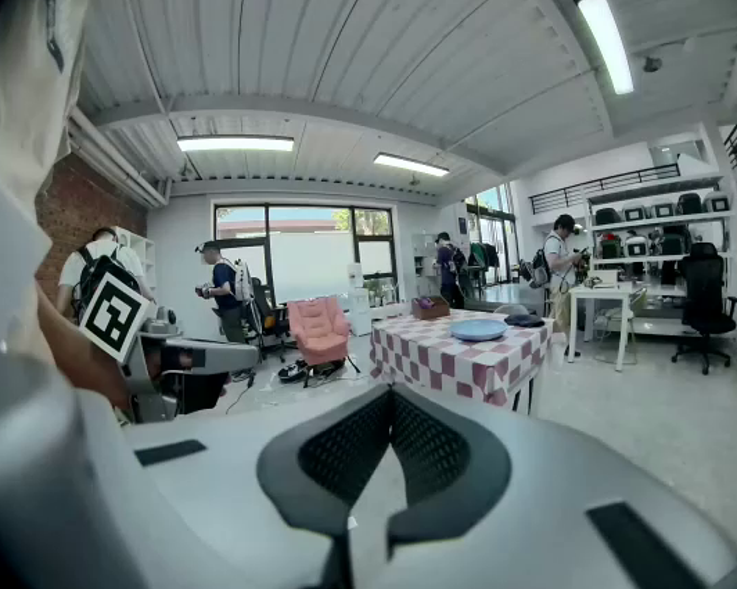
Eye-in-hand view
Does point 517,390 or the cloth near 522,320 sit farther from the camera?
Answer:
The cloth near 522,320
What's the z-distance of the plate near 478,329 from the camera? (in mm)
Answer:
869 mm
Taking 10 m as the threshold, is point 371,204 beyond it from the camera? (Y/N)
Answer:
N
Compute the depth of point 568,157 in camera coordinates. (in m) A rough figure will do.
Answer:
1.96 m
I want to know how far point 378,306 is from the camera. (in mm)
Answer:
4439 mm
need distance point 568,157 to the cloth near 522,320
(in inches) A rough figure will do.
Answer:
136 in
